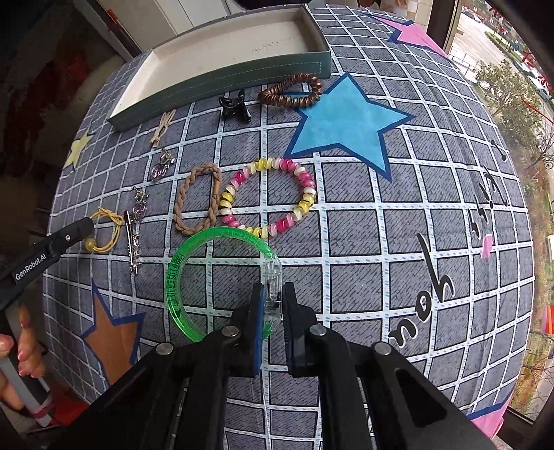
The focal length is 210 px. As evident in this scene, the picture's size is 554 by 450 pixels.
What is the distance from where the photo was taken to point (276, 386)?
5.17 inches

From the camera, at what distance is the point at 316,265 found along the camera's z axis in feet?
0.474

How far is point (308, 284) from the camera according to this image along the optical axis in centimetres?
14.3

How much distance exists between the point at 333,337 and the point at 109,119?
0.333 m

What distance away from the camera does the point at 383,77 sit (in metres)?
0.165

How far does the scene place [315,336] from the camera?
6.9cm

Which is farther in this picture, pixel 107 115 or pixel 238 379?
pixel 107 115

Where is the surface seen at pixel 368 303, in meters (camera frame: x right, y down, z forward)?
(0.068, 0.046, 0.132)

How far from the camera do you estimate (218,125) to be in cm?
18.7

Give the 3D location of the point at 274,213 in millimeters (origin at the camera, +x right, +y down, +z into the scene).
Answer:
(2, -17, 157)

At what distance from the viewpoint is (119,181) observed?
0.204m

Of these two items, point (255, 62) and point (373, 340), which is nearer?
point (373, 340)

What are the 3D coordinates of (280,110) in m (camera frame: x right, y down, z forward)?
(0.009, -0.119, 0.177)

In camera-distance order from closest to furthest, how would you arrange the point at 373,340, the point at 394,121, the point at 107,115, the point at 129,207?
1. the point at 373,340
2. the point at 394,121
3. the point at 129,207
4. the point at 107,115

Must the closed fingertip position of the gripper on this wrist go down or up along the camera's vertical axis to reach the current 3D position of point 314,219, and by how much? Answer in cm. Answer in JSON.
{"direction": "up", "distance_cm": 4.9}

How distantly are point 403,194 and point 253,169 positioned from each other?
12.1 centimetres

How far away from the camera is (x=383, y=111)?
15.7 centimetres

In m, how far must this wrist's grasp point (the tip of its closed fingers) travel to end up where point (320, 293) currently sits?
0.034

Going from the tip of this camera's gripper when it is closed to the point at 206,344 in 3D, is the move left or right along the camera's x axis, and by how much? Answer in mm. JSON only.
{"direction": "left", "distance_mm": 23}

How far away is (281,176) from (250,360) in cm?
13.4

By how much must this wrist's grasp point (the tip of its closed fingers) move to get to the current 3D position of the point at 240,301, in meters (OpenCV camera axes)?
(-0.023, 0.011, 0.020)

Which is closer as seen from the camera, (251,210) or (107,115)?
(251,210)

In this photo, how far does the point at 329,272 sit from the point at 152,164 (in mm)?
204

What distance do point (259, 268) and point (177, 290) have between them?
60mm

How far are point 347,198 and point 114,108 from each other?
12.87 inches

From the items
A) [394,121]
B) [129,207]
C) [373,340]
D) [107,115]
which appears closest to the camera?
[373,340]

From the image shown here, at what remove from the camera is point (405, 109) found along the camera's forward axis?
0.501 feet
